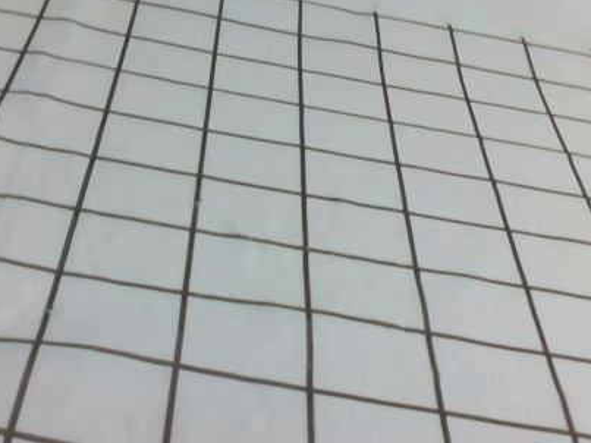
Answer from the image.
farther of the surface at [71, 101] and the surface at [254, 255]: The surface at [71, 101].
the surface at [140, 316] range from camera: 32.0 cm.
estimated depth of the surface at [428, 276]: 37.7 cm.
